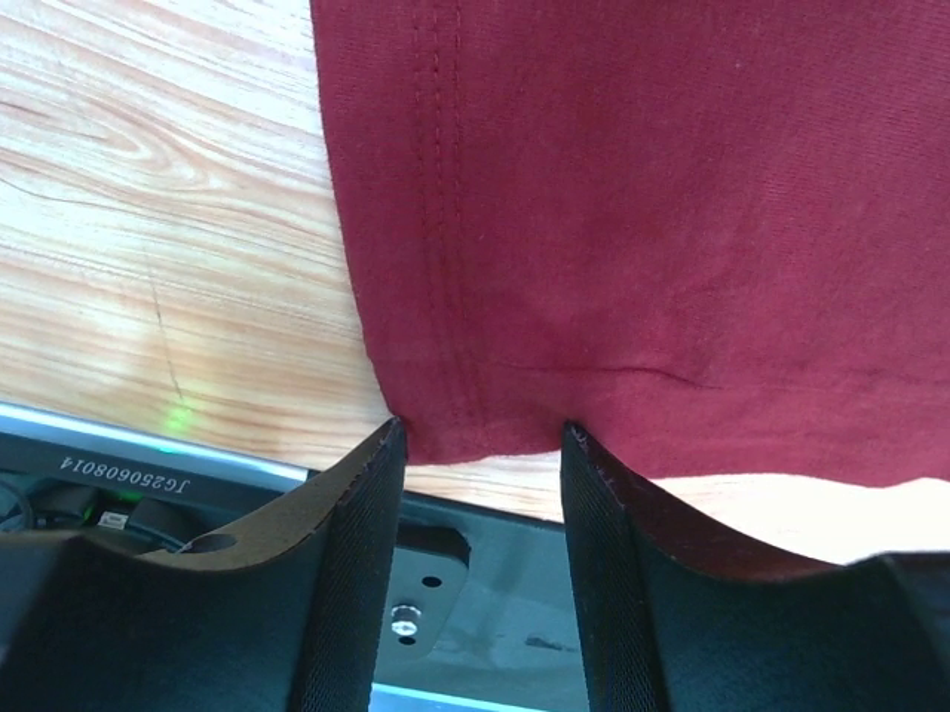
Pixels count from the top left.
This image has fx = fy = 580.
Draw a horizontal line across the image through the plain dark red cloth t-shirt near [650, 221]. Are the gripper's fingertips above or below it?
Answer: below
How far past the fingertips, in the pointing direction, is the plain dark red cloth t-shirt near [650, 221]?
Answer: 1.3 cm
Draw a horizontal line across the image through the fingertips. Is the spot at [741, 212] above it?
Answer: yes
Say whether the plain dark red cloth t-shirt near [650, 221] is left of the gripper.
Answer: no
